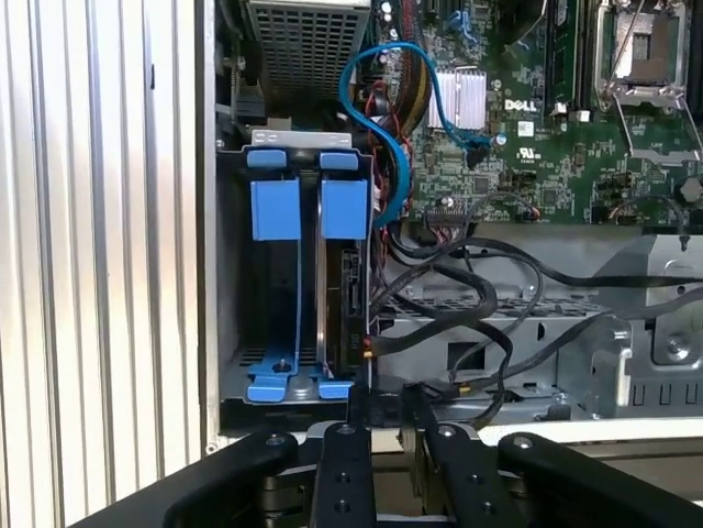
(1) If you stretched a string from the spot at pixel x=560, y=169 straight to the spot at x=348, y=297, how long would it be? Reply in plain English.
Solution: As the crow flies, the spot at pixel x=560, y=169 to the spot at x=348, y=297 is 24.3 cm.
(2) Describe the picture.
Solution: A black gripper is at the bottom edge of a view into an open Dell computer, with a circuit board, cables and drive brackets inside, beside a ridged pale surface.
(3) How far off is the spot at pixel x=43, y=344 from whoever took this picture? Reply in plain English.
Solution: Measured from the camera, the spot at pixel x=43, y=344 is 32.3 cm away.
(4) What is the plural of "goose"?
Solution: Geese
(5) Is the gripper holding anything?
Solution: The gripper does not clearly appear to be holding anything.
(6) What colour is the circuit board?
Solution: The circuit board is green.
